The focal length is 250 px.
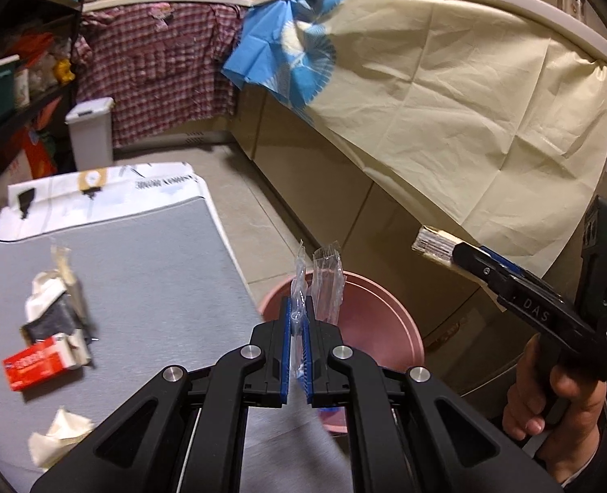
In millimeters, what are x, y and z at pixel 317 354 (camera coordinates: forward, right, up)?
(78, 5, -36)

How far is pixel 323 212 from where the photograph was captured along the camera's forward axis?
670 mm

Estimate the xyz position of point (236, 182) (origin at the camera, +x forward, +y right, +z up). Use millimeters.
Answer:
(1034, -289, 279)

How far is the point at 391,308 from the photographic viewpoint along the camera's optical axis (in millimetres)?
387

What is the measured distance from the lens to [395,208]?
457 millimetres

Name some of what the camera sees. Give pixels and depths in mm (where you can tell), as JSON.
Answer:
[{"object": "red carton", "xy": [39, 362]}, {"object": "clear plastic wrapper", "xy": [321, 286]}, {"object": "grey-covered table", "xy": [146, 272], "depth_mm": 260}, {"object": "pink basin", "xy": [382, 321], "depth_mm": 402}, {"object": "tissue pack", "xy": [435, 244], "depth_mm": 196}, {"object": "crumpled paper scrap", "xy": [59, 437]}]

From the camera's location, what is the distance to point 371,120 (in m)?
0.39

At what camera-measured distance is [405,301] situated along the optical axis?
47.9 centimetres

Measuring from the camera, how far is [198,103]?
963 mm

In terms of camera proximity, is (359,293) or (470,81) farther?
(359,293)

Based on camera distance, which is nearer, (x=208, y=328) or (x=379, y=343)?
(x=208, y=328)

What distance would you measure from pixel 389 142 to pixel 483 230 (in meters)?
0.21

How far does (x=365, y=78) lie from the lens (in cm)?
39.0

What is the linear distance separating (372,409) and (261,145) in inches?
38.60

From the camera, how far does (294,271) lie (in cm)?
75.9

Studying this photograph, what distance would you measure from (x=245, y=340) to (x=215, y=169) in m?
1.01

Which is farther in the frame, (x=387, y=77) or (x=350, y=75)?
(x=350, y=75)

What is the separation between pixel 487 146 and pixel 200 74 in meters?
1.16
